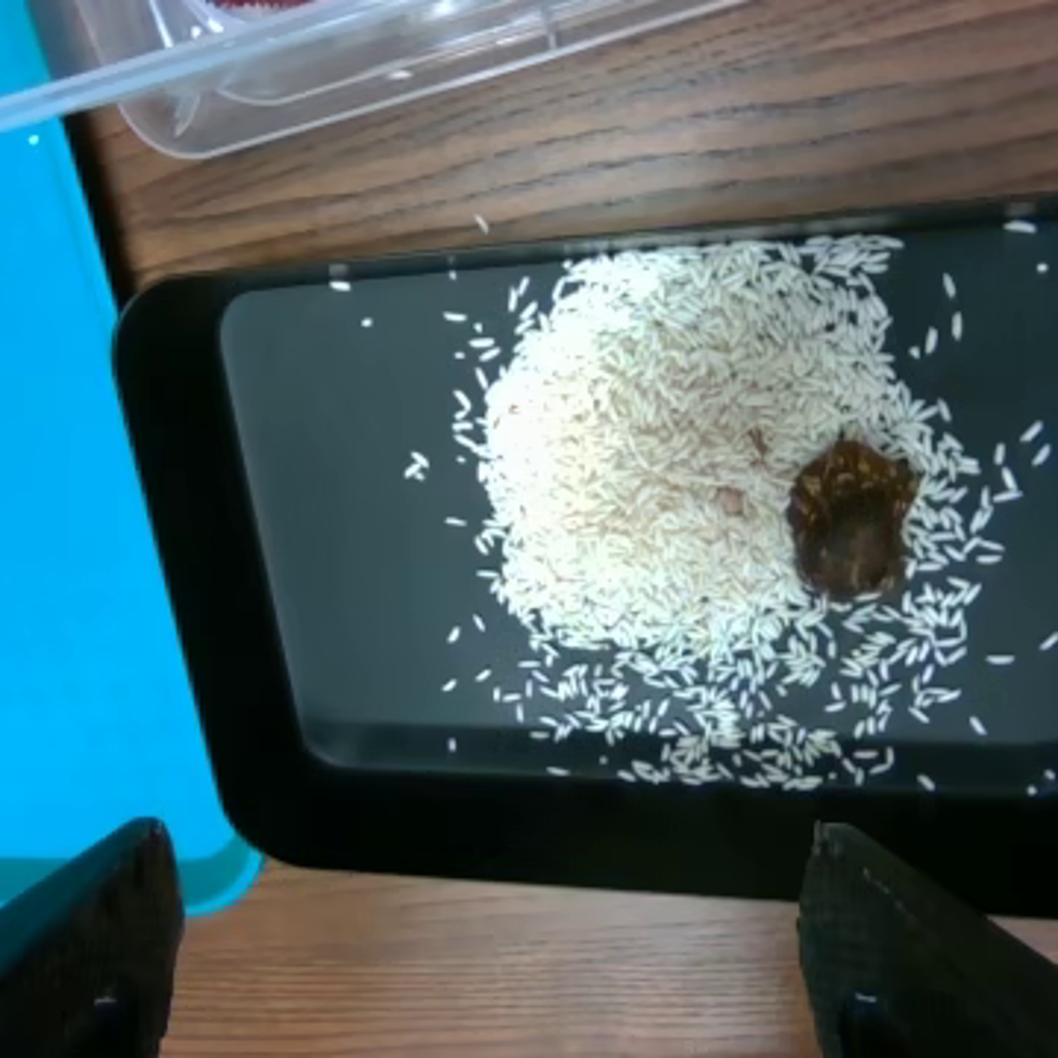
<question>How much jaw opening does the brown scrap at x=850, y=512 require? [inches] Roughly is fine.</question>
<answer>1</answer>
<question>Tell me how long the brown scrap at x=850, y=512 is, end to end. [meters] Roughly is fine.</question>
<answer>0.04</answer>
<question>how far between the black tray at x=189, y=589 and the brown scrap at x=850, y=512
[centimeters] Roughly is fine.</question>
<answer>19</answer>
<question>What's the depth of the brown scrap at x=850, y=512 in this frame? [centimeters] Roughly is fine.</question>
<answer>25</answer>
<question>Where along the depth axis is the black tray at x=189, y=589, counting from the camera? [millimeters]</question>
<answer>285</answer>
